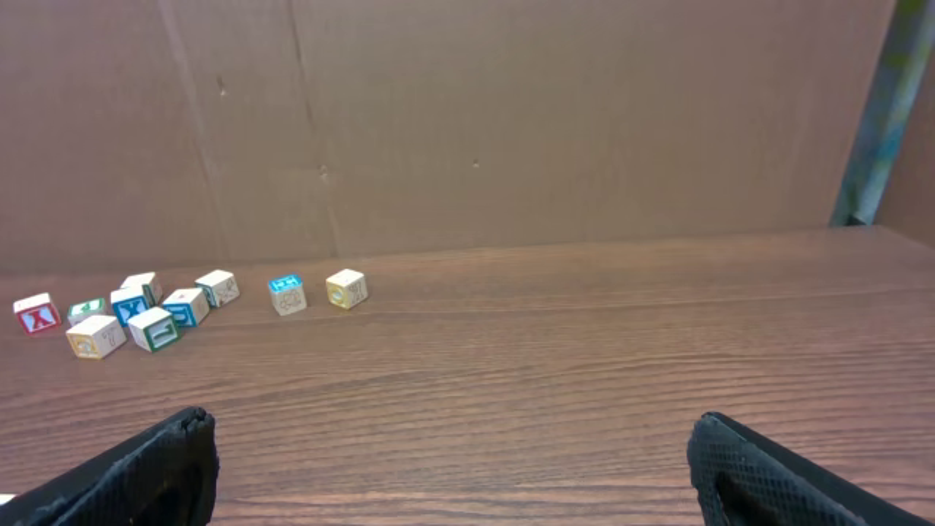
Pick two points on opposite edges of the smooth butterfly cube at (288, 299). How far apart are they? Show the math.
Physical size ≈ 3.9 cm
Edge pixels: (283, 276), (292, 312)
Apparent size = √((292 - 283)² + (312 - 276)²) = 37 px
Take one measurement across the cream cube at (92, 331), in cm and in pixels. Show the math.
Physical size ≈ 4.3 cm
Edge pixels: (84, 319), (108, 354)
Apparent size = √((108 - 84)² + (354 - 319)²) = 42 px
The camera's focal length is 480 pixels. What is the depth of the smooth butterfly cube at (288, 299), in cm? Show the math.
Depth = focal length · physical size / apparent size = 480 · 3.9 / 37 = 50.6 cm
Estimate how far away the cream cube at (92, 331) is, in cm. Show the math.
Depth = focal length · physical size / apparent size = 480 · 4.3 / 42 = 49.1 cm
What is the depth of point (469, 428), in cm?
34.3
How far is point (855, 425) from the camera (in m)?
0.32
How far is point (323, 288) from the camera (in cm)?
56.2
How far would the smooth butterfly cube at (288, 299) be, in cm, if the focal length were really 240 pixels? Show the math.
Depth = focal length · physical size / apparent size = 240 · 3.9 / 37 = 25.3 cm
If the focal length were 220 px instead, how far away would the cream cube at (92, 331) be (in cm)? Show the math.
Depth = focal length · physical size / apparent size = 220 · 4.3 / 42 = 22.5 cm
